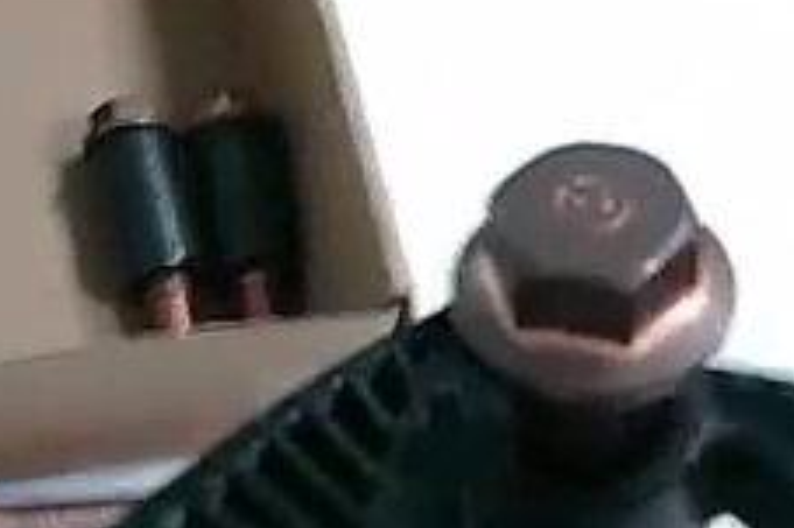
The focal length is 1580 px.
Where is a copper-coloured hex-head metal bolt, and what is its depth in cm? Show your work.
Pixel: (596, 295)
Opposite edges: (486, 217), (717, 341)
Apparent span = sqrt((717 - 486)**2 + (341 - 217)**2) = 262 px
Real span ~ 2.1 cm
Depth = focal length * real span / apparent span = 1580 * 2.1 / 262 = 12.7 cm
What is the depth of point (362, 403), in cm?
11.9
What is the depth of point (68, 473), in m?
0.305
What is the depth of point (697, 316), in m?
0.124
